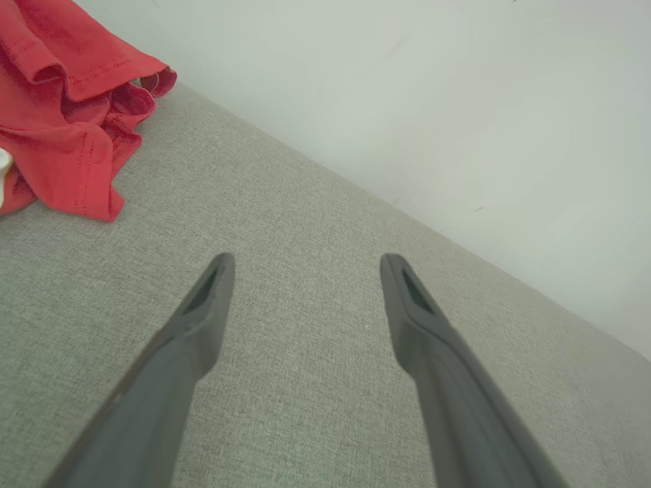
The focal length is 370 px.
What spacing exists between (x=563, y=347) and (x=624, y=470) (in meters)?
0.127

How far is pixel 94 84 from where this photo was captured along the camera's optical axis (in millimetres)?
235

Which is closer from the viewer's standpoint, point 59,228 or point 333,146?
point 59,228

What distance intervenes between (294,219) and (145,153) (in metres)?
0.123

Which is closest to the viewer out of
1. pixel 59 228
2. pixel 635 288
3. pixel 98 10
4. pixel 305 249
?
pixel 59 228

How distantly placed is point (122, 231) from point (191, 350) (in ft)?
0.543

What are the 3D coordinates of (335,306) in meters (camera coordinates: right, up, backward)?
(0.007, -0.044, -0.260)

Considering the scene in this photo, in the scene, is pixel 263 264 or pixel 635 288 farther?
pixel 635 288

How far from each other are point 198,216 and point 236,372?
11.1 centimetres

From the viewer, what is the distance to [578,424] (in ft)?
1.082

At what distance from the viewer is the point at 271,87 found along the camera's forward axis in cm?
49.9

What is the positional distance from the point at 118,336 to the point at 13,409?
0.050 metres

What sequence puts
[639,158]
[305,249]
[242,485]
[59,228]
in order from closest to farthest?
1. [242,485]
2. [59,228]
3. [305,249]
4. [639,158]

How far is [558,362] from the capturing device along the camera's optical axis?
1.264ft

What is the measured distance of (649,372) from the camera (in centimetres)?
52.4

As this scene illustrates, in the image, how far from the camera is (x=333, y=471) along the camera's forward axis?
18.7 cm

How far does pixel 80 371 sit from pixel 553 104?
0.578 m

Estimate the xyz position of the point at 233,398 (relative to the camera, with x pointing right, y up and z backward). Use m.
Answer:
(-0.047, -0.079, -0.184)

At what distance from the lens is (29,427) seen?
136mm

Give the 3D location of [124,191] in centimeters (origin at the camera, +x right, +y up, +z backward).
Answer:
(-12.9, 3.4, -22.9)

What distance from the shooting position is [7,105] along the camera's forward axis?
16.5cm

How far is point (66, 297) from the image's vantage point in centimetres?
17.2
